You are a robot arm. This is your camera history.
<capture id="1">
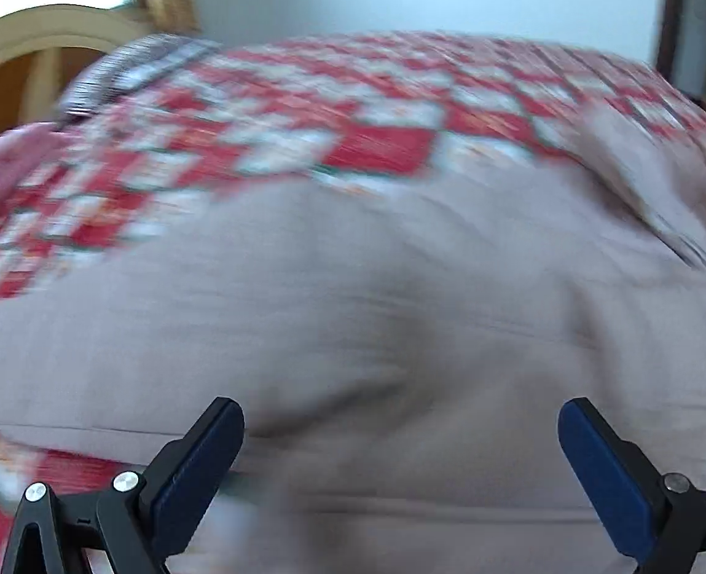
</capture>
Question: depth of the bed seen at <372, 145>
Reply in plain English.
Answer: The z-distance from the camera to the bed seen at <372, 145> is 0.331 m.

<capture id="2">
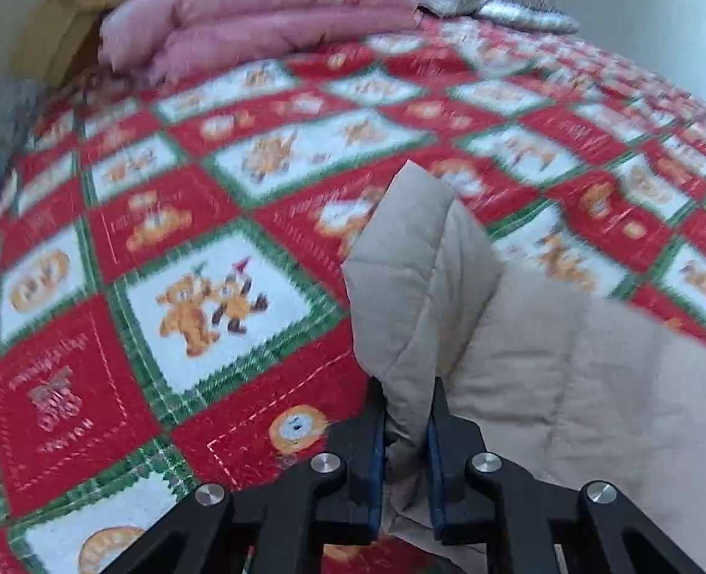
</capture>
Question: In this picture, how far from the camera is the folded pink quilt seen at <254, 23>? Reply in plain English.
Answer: The distance from the camera to the folded pink quilt seen at <254, 23> is 0.397 m.

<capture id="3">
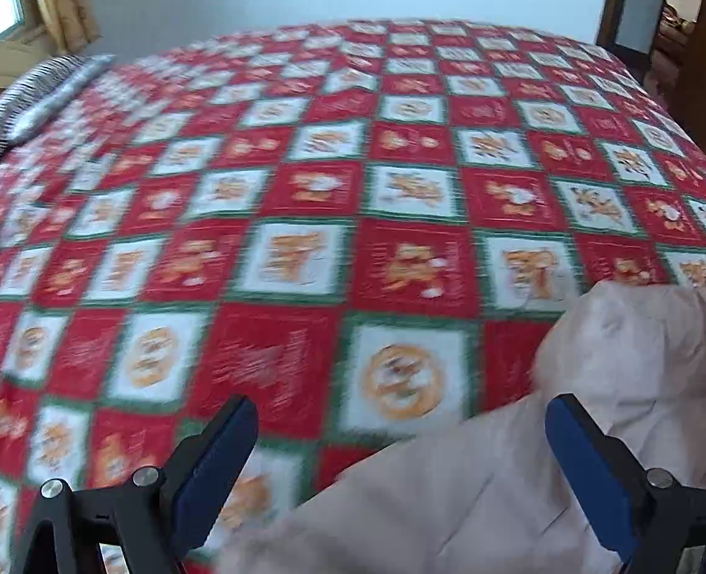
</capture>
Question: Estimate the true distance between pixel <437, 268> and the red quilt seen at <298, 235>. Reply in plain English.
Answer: A straight line from pixel <437, 268> to the red quilt seen at <298, 235> would be 0.122 m long.

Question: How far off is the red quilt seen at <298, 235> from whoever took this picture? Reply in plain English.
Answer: From where the picture was taken, the red quilt seen at <298, 235> is about 0.324 m away.

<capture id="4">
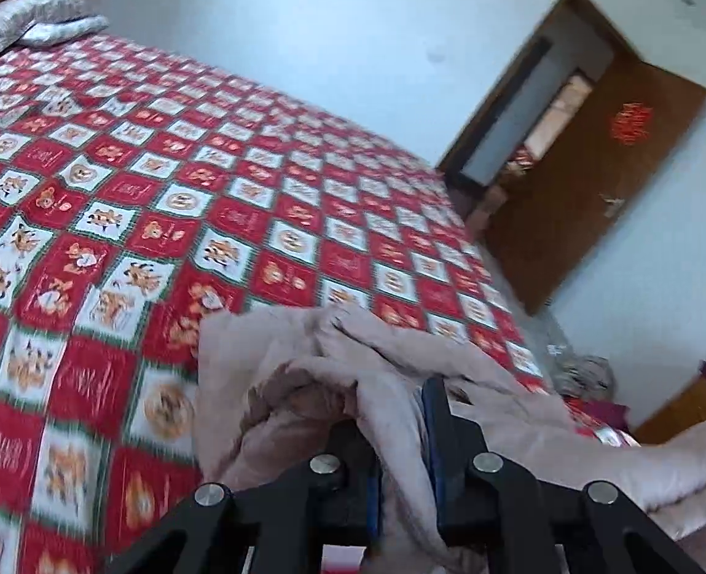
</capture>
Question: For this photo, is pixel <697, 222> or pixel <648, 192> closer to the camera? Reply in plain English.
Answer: Of the two, pixel <697, 222> and pixel <648, 192>, the one nearest the camera is pixel <697, 222>.

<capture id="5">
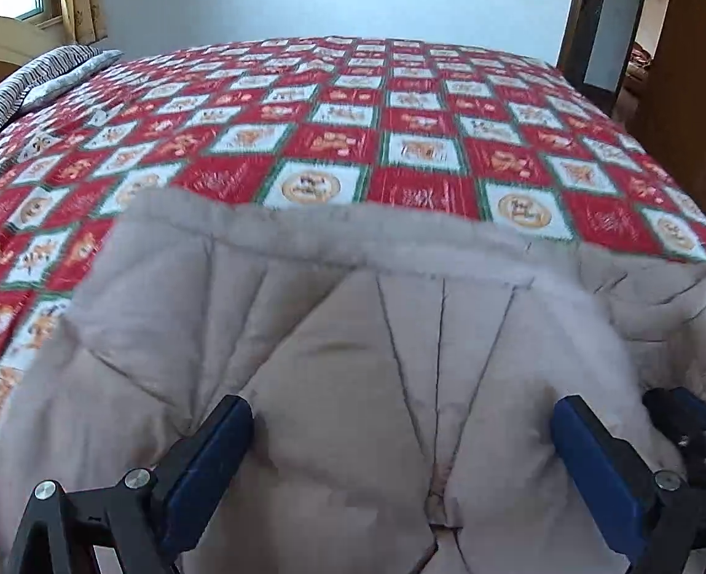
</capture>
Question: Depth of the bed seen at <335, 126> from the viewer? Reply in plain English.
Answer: The bed seen at <335, 126> lies at roughly 0.415 m from the camera.

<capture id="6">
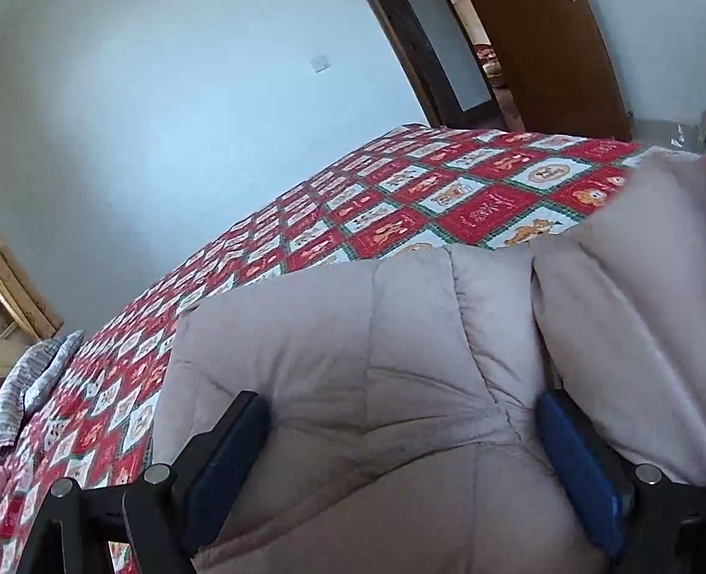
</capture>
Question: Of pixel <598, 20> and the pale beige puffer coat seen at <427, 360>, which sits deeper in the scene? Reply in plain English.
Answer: Out of pixel <598, 20> and the pale beige puffer coat seen at <427, 360>, the one further from the camera is pixel <598, 20>.

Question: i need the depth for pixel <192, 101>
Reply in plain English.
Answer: In this image, the depth of pixel <192, 101> is roughly 1.765 m.

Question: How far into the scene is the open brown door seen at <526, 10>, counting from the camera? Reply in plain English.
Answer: The estimated depth of the open brown door seen at <526, 10> from the camera is 1.611 m.

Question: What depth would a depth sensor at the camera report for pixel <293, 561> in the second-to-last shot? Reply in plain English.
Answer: Relative to the camera, pixel <293, 561> in the second-to-last shot sits at a depth of 0.095 m.

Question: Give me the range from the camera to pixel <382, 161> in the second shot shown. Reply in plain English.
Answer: The depth of pixel <382, 161> in the second shot shown is 0.243 m.

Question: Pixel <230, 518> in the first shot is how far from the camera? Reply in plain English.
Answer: The distance from the camera to pixel <230, 518> in the first shot is 0.124 m.

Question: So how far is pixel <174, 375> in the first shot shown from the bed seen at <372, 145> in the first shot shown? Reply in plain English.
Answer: The vector from pixel <174, 375> in the first shot shown to the bed seen at <372, 145> in the first shot shown has a length of 0.262 m.

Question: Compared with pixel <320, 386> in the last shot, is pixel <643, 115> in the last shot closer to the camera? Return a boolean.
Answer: false

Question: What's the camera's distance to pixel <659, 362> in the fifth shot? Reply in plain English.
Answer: The camera depth at pixel <659, 362> in the fifth shot is 0.138 m.

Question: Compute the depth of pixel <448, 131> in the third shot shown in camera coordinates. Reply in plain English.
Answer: Measured from the camera, pixel <448, 131> in the third shot shown is 0.417 m away.

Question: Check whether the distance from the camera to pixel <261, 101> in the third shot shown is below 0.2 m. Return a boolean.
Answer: false

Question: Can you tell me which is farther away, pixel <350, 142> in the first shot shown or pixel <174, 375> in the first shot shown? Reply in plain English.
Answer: Out of pixel <350, 142> in the first shot shown and pixel <174, 375> in the first shot shown, the one further from the camera is pixel <350, 142> in the first shot shown.

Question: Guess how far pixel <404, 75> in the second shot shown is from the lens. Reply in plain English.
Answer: The range from the camera to pixel <404, 75> in the second shot shown is 0.377 m.

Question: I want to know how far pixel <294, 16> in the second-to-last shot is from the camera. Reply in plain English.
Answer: Seen from the camera, pixel <294, 16> in the second-to-last shot lies at a depth of 1.568 m.

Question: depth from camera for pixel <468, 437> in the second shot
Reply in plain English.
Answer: Along the camera's viewing axis, pixel <468, 437> in the second shot is 0.082 m out.

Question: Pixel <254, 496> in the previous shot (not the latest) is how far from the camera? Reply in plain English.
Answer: The distance between the lens and pixel <254, 496> in the previous shot (not the latest) is 0.110 m.

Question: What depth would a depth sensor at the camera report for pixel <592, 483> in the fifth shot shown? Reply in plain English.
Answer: Measured from the camera, pixel <592, 483> in the fifth shot shown is 0.074 m away.

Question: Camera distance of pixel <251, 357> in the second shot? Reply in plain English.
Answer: Along the camera's viewing axis, pixel <251, 357> in the second shot is 0.147 m out.

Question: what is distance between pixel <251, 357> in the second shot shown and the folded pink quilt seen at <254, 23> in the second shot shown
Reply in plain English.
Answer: As the crow flies, pixel <251, 357> in the second shot shown to the folded pink quilt seen at <254, 23> in the second shot shown is 0.459 m.

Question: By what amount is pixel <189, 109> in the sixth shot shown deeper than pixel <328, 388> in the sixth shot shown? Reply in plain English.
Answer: Depth-wise, pixel <189, 109> in the sixth shot shown exceeds pixel <328, 388> in the sixth shot shown by 1.668 m.

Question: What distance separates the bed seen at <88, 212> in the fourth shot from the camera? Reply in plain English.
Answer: The depth of the bed seen at <88, 212> in the fourth shot is 0.420 m.

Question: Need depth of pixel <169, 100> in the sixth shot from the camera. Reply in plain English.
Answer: The camera depth at pixel <169, 100> in the sixth shot is 1.730 m.

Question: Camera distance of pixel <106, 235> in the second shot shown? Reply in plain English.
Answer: Pixel <106, 235> in the second shot shown has a depth from the camera of 0.199 m.

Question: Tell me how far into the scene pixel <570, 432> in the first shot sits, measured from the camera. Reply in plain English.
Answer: Pixel <570, 432> in the first shot lies at roughly 0.088 m from the camera.

